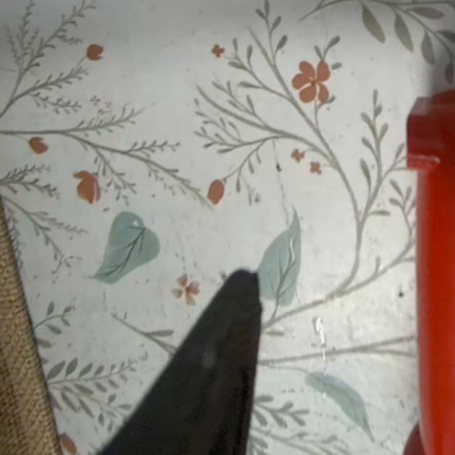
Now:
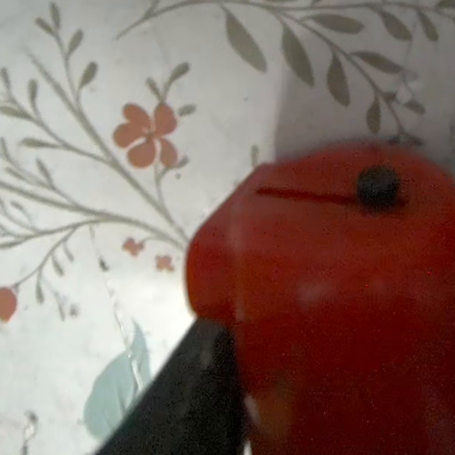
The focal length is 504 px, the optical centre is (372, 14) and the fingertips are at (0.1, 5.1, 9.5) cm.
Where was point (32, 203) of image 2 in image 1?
[241, 124]
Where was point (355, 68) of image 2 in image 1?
[438, 41]
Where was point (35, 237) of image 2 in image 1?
[240, 146]
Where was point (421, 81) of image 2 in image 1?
out of view
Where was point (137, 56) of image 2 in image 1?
[310, 32]
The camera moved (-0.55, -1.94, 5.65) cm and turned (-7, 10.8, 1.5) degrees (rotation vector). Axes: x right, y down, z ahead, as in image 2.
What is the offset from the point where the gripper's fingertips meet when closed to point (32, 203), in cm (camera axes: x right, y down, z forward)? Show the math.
Match in image 1: (241, 124)
Lens distortion: small
Without the rotation = (241, 124) rotated by (7, -10.8, -1.5) degrees = (139, 71)
Parallax in y = 71 − 203 = -132 px
Pixels from centre = 71 − 14 = 57 px
Depth = (focal length × move down − pixels from centre × move ahead) / parallax = (504 × (-1.94) − 57 × 5.65) / (-132) = (-977.76 − 322.05) / (-132) = -1299.81 / (-132) = 9.8 cm
Right of the camera ≈ -6.6 cm
Down from the camera ≈ 3.5 cm
From the fingertips = (right, down, depth) − fingertips = (-6.6, 3.5, 9.8) − (0.1, 5.1, 9.5) = (-6.7, -1.6, 0.3) cm
Between the fingers? no
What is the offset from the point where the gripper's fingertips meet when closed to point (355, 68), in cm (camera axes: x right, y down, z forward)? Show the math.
Match in image 1: (438, 41)
Lens distortion: small
Without the rotation = (438, 41) rotated by (7, -10.8, -1.5) degrees = (342, -21)
Parallax in y = -21 − 68 = -89 px
Pixels from centre = -21 − 14 = -35 px
Depth = (focal length × move down − pixels from centre × move ahead) / parallax = (504 × (-1.94) − (-35) × 5.65) / (-89) = (-977.76 − (-197.75)) / (-89) = -780.01 / (-89) = 8.8 cm
Right of the camera = (x − centre x) × depth / focal length = (355 − 372) × 8.8 / 504 = -0.3 cm
Down from the camera = (y − centre y) × depth / focal length = (68 − 14) × 8.8 / 504 = 0.9 cm
From the fingertips = (right, down, depth) − fingertips = (-0.3, 0.9, 8.8) − (0.1, 5.1, 9.5) = (-0.4, -4.2, -0.7) cm
Between the fingers? no
